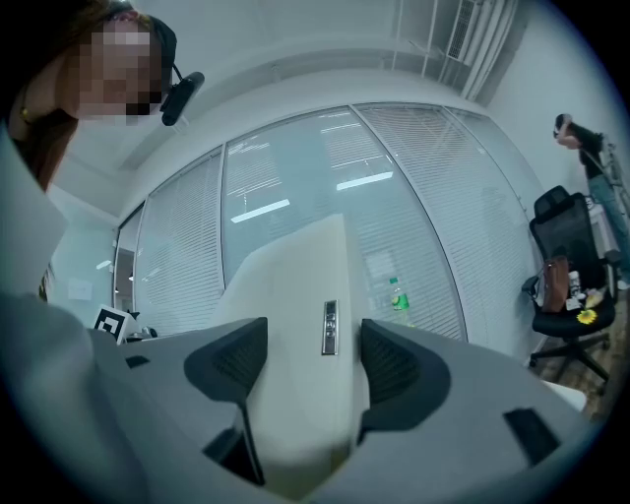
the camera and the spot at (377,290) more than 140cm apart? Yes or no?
no
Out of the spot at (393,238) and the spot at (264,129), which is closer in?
the spot at (393,238)
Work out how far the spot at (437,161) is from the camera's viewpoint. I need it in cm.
70.1cm
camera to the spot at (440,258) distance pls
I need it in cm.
58.1cm
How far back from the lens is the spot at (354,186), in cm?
72.8cm
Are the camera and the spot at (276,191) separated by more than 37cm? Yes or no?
yes
